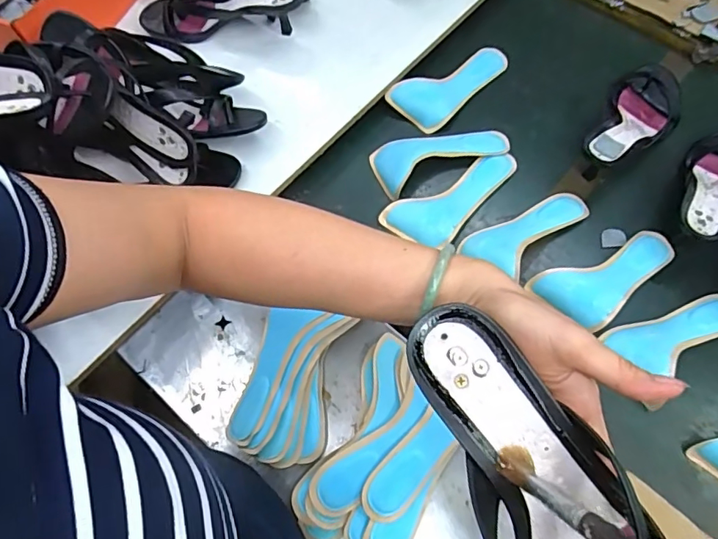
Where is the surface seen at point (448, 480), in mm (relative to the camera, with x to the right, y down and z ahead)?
(91, 215, 518)

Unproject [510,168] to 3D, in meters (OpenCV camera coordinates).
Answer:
(0.207, -0.138, 0.696)

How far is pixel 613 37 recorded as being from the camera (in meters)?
0.797

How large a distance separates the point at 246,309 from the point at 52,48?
0.354 metres

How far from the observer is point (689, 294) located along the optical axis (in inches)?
24.08

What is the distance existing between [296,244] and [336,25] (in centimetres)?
58.9

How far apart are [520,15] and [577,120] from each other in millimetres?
233

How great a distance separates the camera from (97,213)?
28.4 cm

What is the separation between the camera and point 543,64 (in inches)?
30.38

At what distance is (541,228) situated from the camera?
2.065ft

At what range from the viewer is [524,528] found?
0.939 feet

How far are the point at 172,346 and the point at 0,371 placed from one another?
41.9cm

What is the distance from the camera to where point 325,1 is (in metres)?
0.805

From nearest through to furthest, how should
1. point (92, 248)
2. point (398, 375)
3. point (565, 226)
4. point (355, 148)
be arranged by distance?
point (92, 248)
point (398, 375)
point (565, 226)
point (355, 148)

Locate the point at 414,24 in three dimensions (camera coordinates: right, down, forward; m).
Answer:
(0.085, -0.377, 0.784)

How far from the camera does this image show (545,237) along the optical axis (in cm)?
63.5

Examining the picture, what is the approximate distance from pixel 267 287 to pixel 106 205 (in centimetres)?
10.7

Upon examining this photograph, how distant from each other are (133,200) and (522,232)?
1.546ft

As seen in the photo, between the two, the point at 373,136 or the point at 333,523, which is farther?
the point at 373,136

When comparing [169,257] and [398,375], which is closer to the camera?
[169,257]

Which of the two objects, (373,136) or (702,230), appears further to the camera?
(373,136)

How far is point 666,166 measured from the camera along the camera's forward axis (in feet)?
2.284

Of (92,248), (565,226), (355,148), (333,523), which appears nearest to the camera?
(92,248)
